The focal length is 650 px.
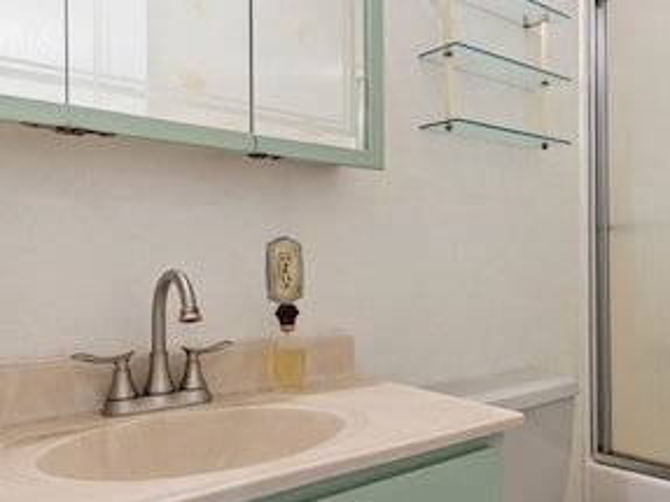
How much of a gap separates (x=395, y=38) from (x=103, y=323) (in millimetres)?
816

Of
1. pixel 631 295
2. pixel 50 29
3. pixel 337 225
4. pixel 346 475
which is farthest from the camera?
pixel 631 295

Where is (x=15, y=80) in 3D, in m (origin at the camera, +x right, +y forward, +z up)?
(-0.42, 1.03, 0.23)

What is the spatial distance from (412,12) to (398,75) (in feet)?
0.49

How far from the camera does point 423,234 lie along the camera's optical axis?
147cm

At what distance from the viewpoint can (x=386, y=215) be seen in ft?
4.64

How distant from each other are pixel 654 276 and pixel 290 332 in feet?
3.54

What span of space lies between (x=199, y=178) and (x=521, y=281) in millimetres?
865

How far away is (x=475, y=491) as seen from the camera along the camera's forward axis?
883 millimetres

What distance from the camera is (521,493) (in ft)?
4.50

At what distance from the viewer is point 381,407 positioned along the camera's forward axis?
3.37ft

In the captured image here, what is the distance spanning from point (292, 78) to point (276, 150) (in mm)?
155

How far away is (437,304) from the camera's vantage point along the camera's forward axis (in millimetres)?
1481

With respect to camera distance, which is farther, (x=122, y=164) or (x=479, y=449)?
(x=122, y=164)

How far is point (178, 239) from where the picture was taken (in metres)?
1.19

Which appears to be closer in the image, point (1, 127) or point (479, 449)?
point (479, 449)

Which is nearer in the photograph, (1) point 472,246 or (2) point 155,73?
(2) point 155,73

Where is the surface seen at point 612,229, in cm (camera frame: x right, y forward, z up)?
(82, 180, 6)

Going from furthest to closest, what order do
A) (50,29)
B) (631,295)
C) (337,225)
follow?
(631,295)
(337,225)
(50,29)

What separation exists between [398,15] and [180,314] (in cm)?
80

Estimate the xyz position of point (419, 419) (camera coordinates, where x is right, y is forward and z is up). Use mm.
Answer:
(126, 929, -244)

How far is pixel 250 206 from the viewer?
126 cm

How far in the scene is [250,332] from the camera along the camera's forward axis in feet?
4.10
